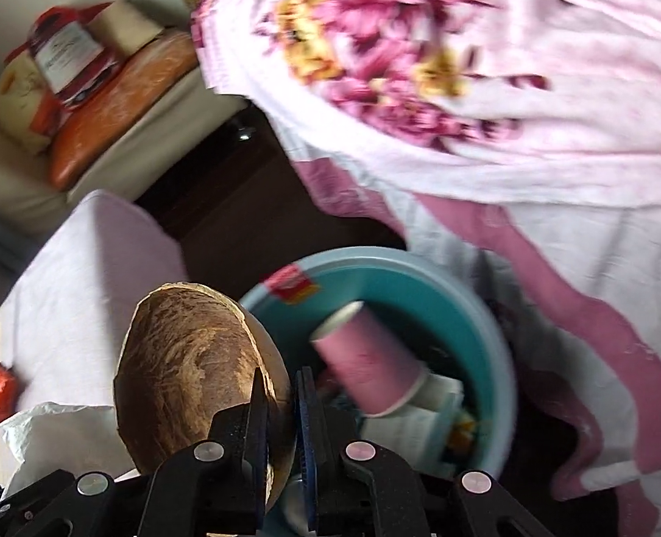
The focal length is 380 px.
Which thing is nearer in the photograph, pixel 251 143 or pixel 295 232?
pixel 295 232

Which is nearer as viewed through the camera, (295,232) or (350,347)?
(350,347)

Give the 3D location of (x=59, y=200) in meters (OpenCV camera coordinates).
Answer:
(-0.836, -0.227, 0.938)

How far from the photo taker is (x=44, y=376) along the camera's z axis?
0.28 metres

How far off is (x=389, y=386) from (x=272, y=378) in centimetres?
21.8

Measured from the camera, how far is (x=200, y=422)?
0.480 feet

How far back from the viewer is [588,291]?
7.49 inches

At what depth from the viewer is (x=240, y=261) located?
40.18 inches

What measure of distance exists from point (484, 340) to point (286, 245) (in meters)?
0.80

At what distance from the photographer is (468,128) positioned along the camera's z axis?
0.20 meters

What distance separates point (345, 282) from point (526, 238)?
14.9 cm

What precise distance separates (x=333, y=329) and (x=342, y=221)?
25.99 inches

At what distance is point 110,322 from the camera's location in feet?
0.93

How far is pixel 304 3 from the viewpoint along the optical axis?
0.30 m

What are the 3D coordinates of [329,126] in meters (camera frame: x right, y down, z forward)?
(0.001, -0.141, 0.356)

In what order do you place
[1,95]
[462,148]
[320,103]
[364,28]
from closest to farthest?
[462,148], [364,28], [320,103], [1,95]

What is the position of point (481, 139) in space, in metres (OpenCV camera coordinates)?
(0.090, -0.075, 0.199)

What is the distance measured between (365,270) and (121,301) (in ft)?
0.74

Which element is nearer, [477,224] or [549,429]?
[477,224]

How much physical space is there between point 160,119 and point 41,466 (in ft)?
3.48

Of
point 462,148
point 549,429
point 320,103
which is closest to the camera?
point 462,148

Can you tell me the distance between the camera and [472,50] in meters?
0.18

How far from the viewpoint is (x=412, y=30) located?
20.0cm
